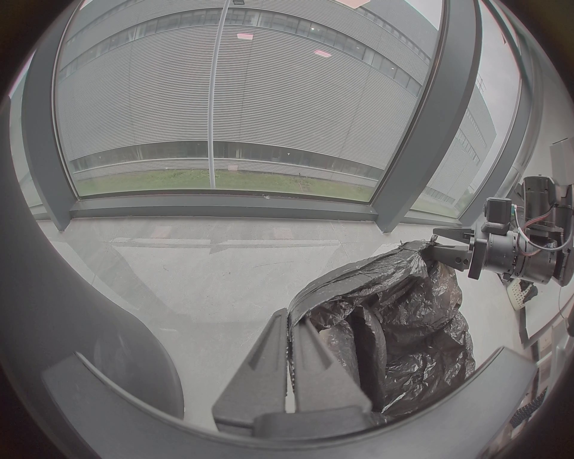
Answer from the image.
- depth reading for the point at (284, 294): 14.6 in
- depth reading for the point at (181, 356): 8.5 in
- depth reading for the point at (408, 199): 20.2 in
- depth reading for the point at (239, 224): 19.9 in
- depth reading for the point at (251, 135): 16.6 in
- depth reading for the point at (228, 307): 12.4 in
